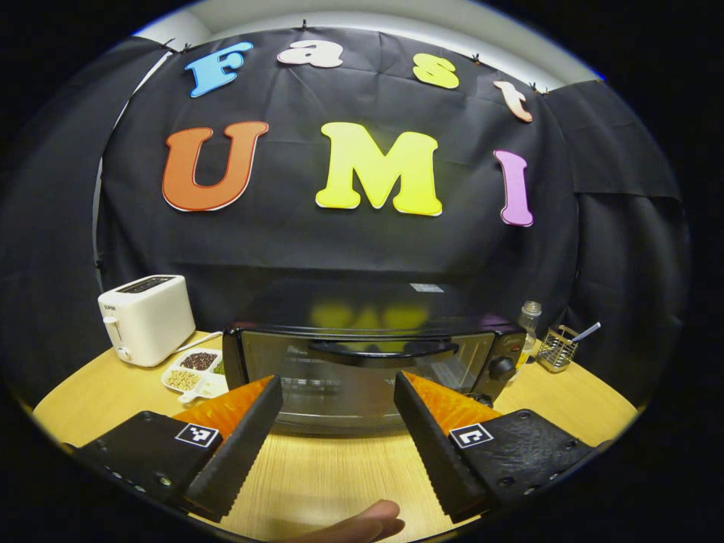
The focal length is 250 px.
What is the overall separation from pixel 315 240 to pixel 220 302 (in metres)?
0.311

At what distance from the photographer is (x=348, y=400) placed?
0.220 meters

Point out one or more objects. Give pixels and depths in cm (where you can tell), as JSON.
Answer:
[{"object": "white toaster", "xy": [148, 319], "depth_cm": 29.5}, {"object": "black oven", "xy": [365, 369]}, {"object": "pale wood-grain table", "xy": [323, 474]}]

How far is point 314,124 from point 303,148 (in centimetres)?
10.0

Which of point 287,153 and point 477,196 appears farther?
point 477,196

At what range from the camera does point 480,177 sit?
0.628m

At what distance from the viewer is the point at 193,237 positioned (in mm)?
504

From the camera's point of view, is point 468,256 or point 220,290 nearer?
point 220,290

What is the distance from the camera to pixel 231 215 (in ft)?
1.717

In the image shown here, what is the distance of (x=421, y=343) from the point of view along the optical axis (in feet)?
0.674

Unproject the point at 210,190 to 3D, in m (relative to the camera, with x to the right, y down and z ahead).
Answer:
(-0.383, -0.240, 0.495)

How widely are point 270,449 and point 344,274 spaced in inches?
18.52

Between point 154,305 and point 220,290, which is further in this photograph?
point 220,290

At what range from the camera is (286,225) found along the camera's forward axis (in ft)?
1.846

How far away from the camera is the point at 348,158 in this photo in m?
0.565

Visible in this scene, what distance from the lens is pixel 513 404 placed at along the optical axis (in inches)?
12.10

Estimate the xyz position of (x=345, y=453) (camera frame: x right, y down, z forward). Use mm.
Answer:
(-14, 269, 228)

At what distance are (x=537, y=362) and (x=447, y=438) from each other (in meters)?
0.571
